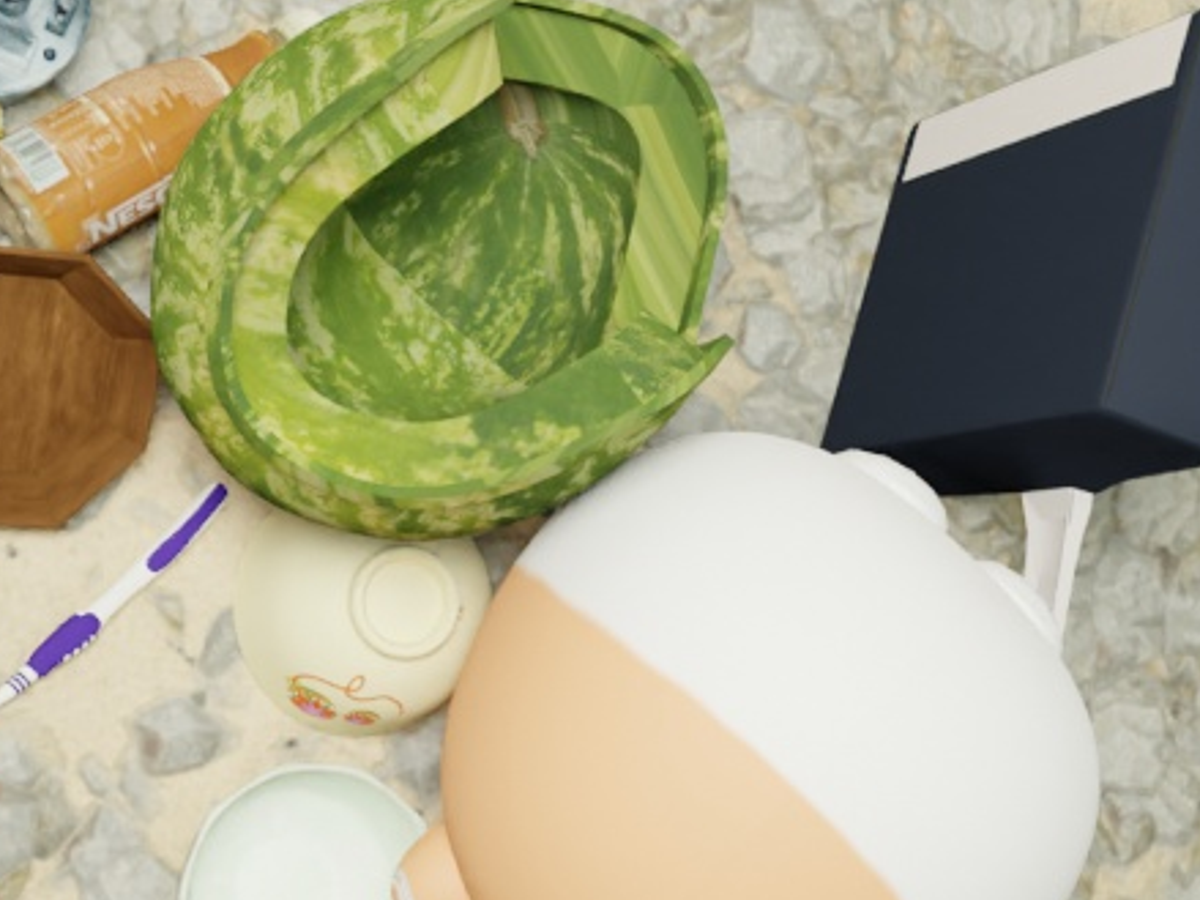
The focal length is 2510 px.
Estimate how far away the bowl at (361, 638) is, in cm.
110.2
